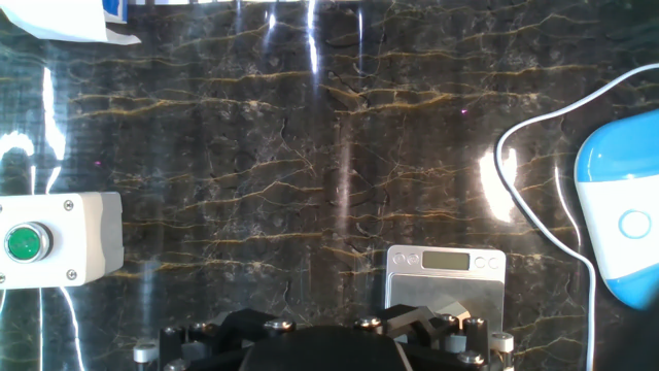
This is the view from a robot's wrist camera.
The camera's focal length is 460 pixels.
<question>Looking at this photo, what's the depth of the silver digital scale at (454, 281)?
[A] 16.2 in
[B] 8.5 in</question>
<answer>A</answer>
